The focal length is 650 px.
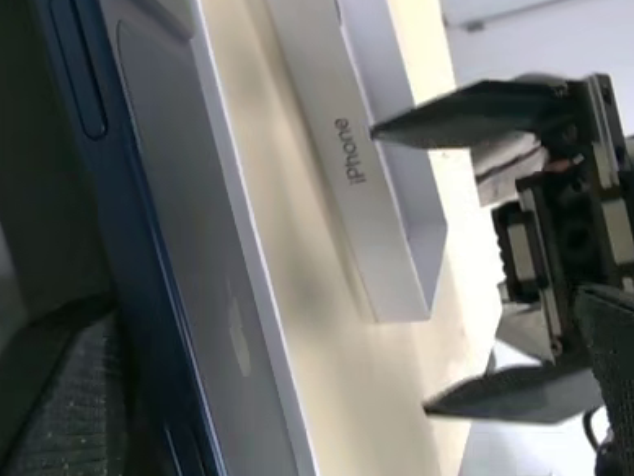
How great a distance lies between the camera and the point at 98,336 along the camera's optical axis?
77 millimetres

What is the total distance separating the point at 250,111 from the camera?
0.276 meters

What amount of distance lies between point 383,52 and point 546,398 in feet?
0.978

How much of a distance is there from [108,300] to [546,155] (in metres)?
0.172

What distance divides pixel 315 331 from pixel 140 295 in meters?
0.214

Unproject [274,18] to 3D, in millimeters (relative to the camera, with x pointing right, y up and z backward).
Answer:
(-20, 105, -310)

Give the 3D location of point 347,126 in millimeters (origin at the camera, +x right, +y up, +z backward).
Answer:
(16, 57, -329)

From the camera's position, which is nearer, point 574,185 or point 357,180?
point 574,185

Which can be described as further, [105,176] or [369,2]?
[369,2]

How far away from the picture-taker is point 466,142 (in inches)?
8.41

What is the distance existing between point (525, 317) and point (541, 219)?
0.118ft

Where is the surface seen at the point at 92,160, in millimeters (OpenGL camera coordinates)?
(-30, 10, -85)

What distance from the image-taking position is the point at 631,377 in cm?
8.6

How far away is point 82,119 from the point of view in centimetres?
8.5

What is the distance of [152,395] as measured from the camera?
0.286 ft

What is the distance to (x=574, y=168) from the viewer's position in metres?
0.210

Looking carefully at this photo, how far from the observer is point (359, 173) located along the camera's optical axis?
0.336 meters

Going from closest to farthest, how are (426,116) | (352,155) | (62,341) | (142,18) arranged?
1. (62,341)
2. (142,18)
3. (426,116)
4. (352,155)

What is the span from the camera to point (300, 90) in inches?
12.71

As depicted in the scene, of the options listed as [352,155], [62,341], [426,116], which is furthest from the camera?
[352,155]

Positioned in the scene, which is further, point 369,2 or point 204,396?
point 369,2

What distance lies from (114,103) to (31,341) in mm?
33

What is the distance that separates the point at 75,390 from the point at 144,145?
0.036 meters
